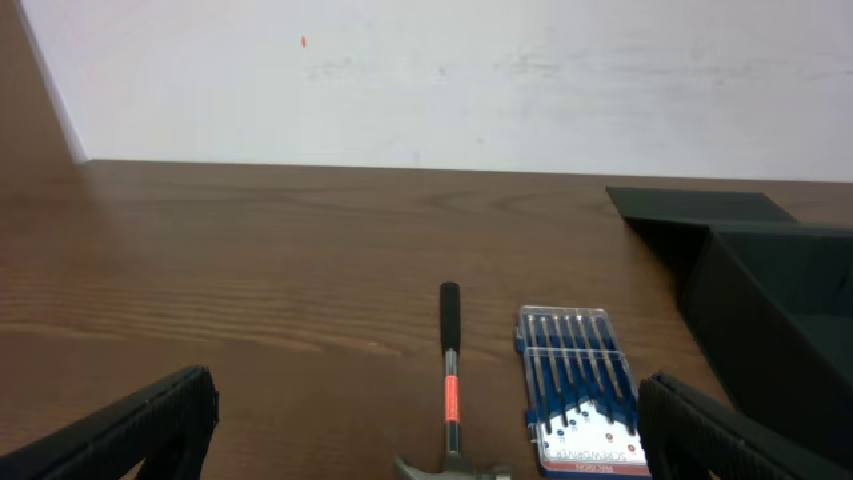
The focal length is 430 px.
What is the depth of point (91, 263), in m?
0.424
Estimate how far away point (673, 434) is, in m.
0.082
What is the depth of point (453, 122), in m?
0.574
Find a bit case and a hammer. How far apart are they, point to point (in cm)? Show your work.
Bit case: at (581, 388), depth ≈ 28.7 cm
Hammer: at (451, 328), depth ≈ 34.2 cm
Offset in the image plane ≈ 8.9 cm
Depth offset = 34.2 − 28.7 = 5.5 cm
Distance = √(offset in the image plane² + depth offset²) = √(8.9² + 5.5²) = 10.5 cm
